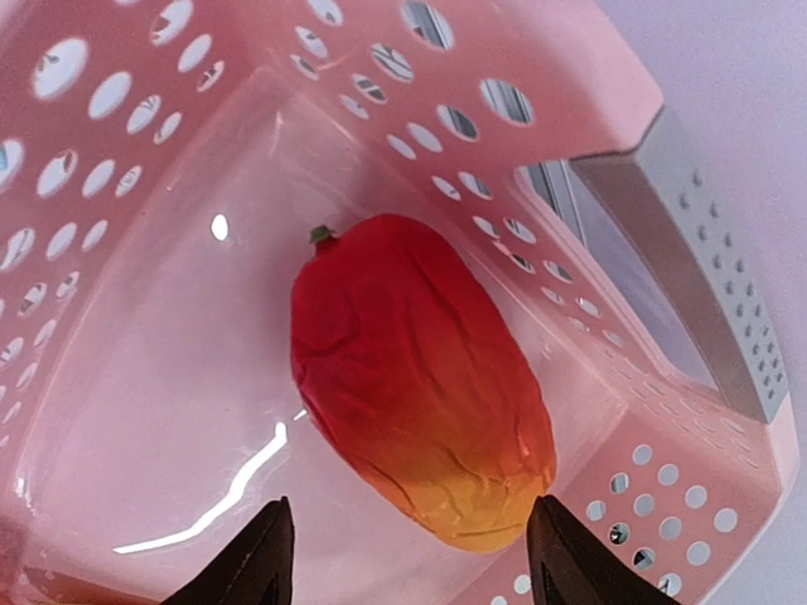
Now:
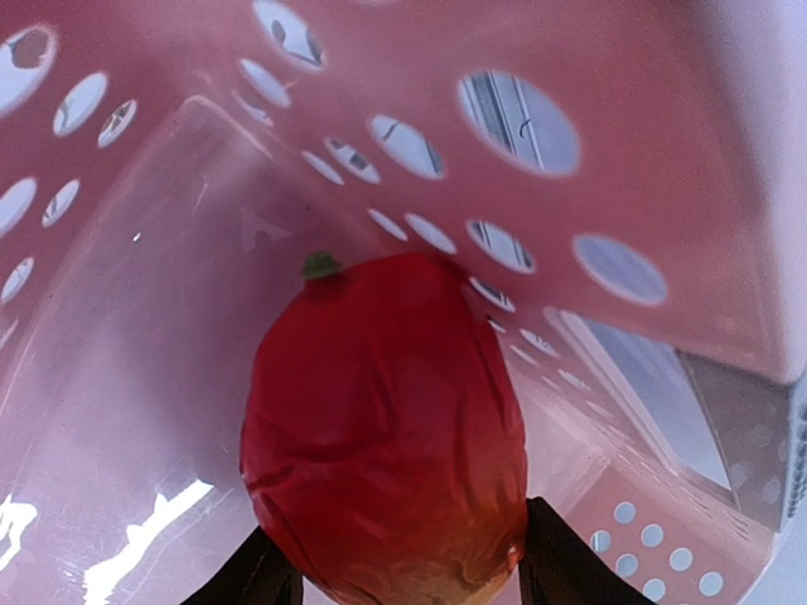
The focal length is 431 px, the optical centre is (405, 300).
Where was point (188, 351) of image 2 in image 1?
[249, 258]
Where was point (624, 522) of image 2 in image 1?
[642, 464]
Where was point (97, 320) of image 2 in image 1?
[179, 231]
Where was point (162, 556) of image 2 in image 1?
[208, 456]
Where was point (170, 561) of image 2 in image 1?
[215, 462]
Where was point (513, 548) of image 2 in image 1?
on the gripper
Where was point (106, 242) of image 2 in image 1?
[192, 171]
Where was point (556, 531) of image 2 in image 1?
on the gripper
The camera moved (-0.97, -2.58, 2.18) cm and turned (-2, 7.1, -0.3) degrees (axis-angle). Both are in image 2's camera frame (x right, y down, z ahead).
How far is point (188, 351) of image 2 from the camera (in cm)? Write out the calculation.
In image 1: (249, 258)
Lens distortion: too large to triangulate
Estimated depth ≈ 8.1 cm
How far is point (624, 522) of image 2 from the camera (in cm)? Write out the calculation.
In image 1: (642, 464)
Lens distortion: too large to triangulate
Estimated depth ≈ 13.7 cm
